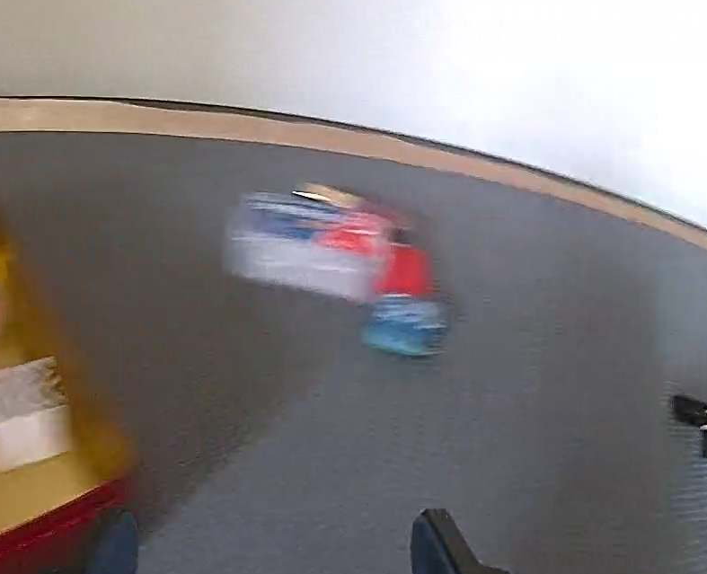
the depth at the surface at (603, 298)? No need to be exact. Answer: 0.44 m.
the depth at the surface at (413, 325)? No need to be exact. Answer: 0.31 m.
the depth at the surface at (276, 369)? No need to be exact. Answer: 0.28 m.
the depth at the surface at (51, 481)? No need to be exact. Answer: 0.19 m.
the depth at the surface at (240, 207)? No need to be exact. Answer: 0.40 m.
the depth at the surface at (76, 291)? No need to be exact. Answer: 0.29 m.
